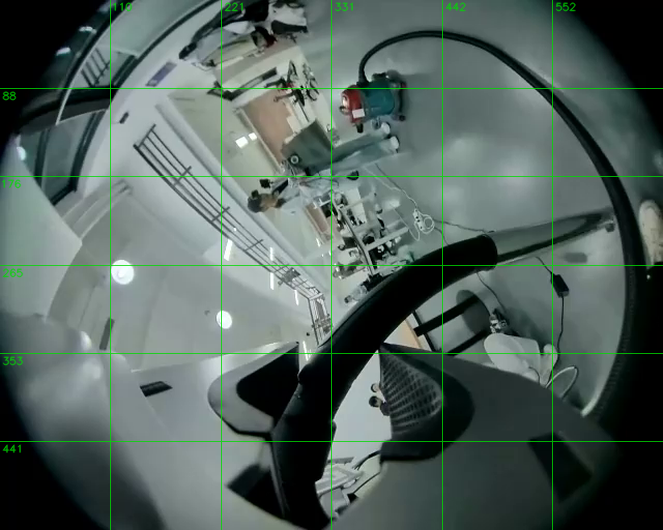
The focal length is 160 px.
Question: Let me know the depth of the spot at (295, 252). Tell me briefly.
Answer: 4.89 m, roughly.

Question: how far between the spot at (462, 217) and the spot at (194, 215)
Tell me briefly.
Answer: Roughly 5.20 m in a straight line.

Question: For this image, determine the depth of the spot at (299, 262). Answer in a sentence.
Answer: I'd say 5.21 m.

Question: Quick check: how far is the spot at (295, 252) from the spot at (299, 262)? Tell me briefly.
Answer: Roughly 0.44 m.

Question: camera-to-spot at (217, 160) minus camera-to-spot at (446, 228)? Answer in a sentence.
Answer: It's 1.12 m deeper.

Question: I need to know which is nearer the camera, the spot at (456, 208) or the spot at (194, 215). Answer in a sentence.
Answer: The spot at (456, 208) is nearer.

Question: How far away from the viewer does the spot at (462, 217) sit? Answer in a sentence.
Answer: That's 1.01 m.

